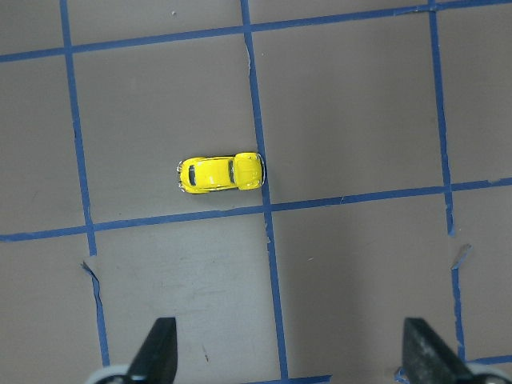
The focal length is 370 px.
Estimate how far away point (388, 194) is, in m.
0.49
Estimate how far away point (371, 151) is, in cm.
49.3
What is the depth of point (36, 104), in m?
0.49
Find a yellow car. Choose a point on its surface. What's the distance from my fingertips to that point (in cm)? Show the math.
Where the fingertips would meet: pixel (286, 326), depth: about 16.0 cm
Yellow car: pixel (202, 175), depth: about 45.9 cm
Forward = object depth - fingertip depth = 45.9 - 16.0 = 29.9 cm
Right of the fingertips: about -8.2 cm
Down from the fingertips: about -8.0 cm
Distance = sqrt(forward^2 + right^2 + down^2) = sqrt(29.9^2 + (-8.2)^2 + (-8.0)^2) = 32.0 cm
